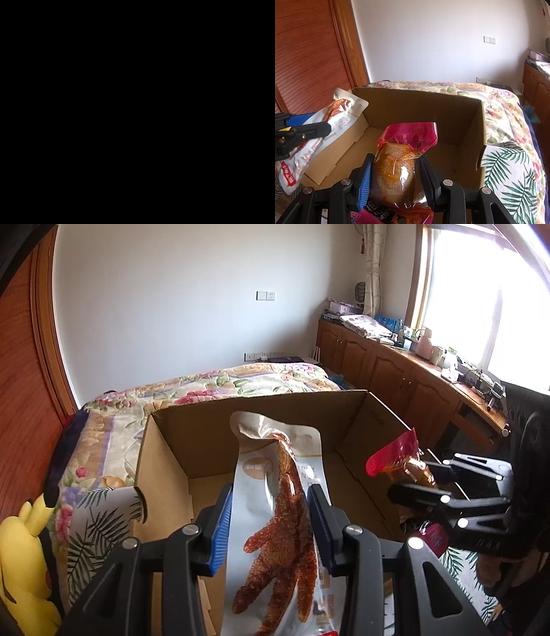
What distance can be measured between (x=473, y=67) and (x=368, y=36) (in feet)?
5.397

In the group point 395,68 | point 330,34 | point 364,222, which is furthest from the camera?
point 395,68

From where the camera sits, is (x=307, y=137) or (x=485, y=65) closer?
(x=307, y=137)

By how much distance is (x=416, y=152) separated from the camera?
10.4cm

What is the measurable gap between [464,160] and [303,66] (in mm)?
1025

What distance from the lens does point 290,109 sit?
588mm

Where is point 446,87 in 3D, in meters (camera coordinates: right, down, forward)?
(0.294, -0.215, 1.120)

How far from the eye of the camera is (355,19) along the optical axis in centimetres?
161.1

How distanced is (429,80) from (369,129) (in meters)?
1.751

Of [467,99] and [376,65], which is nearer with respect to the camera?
[467,99]

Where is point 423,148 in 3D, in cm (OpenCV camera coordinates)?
(0.9, 2.9, 10.5)

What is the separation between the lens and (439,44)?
1625 millimetres

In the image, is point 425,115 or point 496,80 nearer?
point 425,115

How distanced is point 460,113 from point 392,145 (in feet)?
0.565

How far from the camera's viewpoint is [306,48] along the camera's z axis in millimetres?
641

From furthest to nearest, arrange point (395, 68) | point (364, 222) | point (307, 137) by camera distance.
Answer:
1. point (395, 68)
2. point (307, 137)
3. point (364, 222)

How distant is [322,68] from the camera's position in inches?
32.10

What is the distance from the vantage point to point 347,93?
6.95 inches

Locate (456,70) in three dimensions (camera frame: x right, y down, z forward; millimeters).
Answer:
(639, -592, 1766)

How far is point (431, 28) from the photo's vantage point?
4.981ft

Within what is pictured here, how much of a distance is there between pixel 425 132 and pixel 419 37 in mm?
1851

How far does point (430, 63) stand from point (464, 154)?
179.8 cm

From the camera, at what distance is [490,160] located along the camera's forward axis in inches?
9.43
